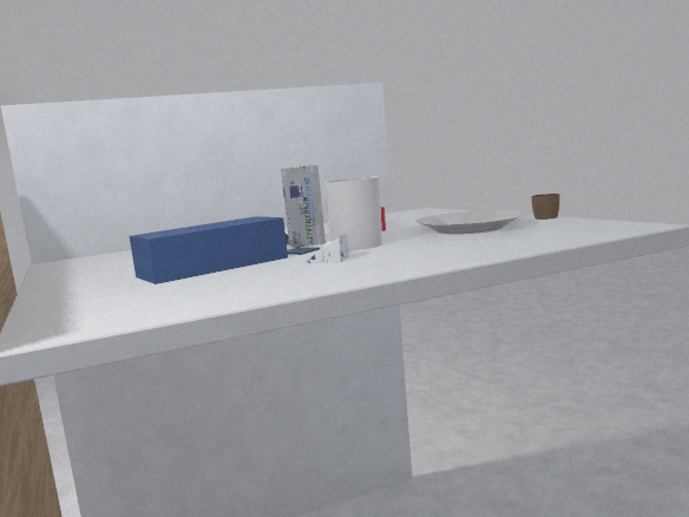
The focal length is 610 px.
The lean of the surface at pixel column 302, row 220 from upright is 0 deg.
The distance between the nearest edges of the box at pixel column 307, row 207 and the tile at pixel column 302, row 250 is 23mm.
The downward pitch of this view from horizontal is 9 deg.
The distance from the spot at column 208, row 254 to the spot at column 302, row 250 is 175mm.
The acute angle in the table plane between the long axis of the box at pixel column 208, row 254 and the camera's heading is 55 deg.
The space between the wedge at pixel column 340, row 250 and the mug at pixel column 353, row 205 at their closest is 58mm.
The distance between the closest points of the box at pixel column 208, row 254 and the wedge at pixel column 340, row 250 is 47mm.
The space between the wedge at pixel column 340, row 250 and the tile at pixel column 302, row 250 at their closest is 50mm.
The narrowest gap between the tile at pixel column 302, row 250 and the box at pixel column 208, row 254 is 14mm.
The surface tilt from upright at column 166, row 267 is 0 deg.
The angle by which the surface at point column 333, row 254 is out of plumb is 0 deg.
